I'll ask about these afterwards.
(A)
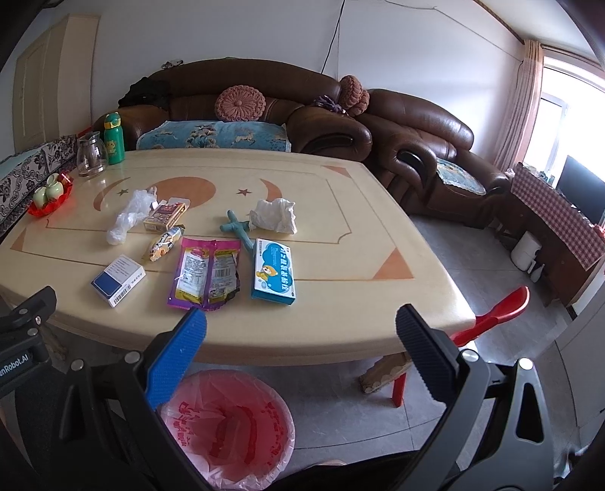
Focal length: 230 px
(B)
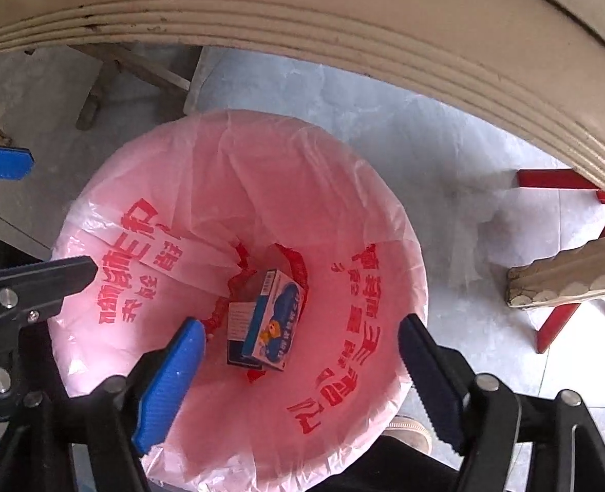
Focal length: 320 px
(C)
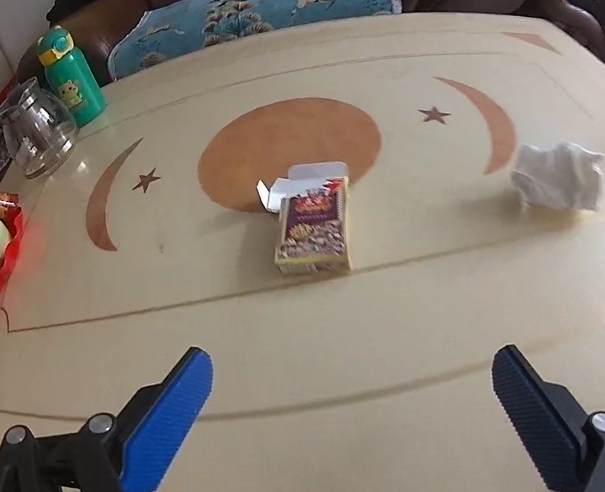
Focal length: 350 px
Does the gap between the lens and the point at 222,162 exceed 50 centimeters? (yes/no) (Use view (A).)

yes

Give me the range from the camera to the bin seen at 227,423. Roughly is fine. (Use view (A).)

46 centimeters

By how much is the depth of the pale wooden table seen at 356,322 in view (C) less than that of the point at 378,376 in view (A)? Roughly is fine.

30 centimeters

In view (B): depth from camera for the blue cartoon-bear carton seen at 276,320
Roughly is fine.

36 centimeters

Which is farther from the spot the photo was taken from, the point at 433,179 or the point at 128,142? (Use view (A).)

the point at 433,179

